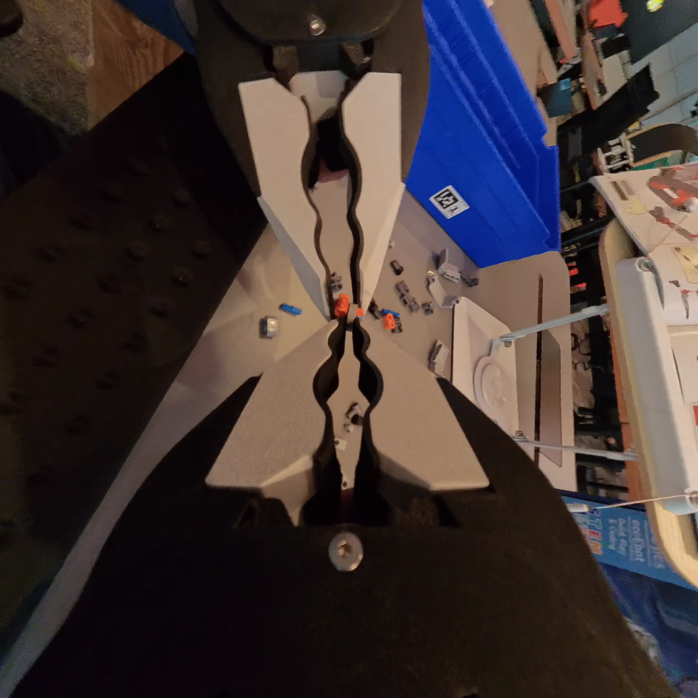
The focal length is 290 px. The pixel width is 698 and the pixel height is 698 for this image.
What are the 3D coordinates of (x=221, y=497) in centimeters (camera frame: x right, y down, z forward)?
(-2.6, 3.1, 6.1)

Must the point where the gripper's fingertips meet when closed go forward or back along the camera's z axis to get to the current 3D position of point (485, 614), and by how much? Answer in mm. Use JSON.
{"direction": "back", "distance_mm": 110}

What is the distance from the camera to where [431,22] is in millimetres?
359

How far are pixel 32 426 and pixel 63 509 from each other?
0.04 m

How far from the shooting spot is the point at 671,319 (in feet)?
0.81

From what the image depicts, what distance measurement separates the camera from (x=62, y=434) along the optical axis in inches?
5.08

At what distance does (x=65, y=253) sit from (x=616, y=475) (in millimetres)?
3861

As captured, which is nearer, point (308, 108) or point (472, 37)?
point (308, 108)

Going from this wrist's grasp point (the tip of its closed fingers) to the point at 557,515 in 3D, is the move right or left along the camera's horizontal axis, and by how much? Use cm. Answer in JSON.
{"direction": "right", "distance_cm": 4.1}

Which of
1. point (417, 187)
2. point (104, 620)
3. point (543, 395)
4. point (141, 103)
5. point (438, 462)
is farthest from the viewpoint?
point (543, 395)

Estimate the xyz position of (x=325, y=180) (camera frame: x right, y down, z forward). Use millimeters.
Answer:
(-14, -104, 180)

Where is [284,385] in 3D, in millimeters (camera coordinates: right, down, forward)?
(-20, 11, 90)

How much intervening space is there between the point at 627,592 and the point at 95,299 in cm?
48.8

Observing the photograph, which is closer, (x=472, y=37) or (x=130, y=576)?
(x=130, y=576)

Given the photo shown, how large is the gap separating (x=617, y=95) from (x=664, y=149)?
0.64m

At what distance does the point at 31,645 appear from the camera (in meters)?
0.13

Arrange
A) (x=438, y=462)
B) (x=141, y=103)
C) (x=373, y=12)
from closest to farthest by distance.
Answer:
(x=438, y=462) → (x=373, y=12) → (x=141, y=103)

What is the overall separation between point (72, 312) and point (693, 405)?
41.6 cm

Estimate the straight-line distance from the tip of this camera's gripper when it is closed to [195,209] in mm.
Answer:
122

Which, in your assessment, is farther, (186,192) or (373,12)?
(186,192)

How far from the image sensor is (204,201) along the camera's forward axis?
18.5 cm

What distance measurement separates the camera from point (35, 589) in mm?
118

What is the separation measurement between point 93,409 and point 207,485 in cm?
11.5

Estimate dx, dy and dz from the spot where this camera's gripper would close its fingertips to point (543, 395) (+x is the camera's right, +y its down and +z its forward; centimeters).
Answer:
(34.8, 9.8, 37.2)

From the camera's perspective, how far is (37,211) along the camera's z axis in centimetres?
13.7

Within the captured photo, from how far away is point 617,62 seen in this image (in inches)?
186.34

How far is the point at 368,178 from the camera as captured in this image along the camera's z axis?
130 millimetres
